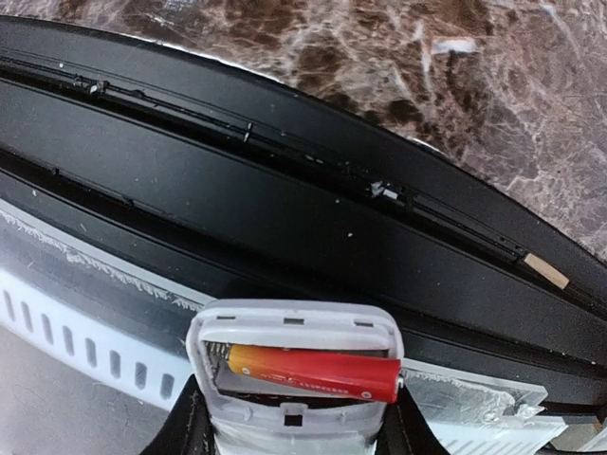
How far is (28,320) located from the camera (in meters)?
0.10

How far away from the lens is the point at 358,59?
0.06 m

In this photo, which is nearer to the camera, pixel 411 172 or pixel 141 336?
pixel 411 172

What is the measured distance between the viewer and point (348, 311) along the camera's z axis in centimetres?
7.5

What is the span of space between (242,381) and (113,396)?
80mm

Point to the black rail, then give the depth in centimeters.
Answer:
[285,191], 7.5 centimeters

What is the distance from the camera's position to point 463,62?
6.1 centimetres

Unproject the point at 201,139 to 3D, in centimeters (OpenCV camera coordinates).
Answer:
(-2.2, -2.1, 7.2)

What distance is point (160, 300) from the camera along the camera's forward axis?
3.36 inches

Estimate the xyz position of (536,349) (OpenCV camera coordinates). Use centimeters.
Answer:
(9.5, 4.8, 9.8)

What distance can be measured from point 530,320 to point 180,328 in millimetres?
116

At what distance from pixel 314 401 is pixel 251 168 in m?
0.06

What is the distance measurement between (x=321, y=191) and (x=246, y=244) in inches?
0.92

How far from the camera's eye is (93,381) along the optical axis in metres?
0.11

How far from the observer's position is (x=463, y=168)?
71mm

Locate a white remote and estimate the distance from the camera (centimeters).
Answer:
(289, 327), 7.2 centimeters

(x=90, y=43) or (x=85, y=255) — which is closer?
(x=90, y=43)

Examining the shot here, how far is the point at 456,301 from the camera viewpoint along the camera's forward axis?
8.6 centimetres
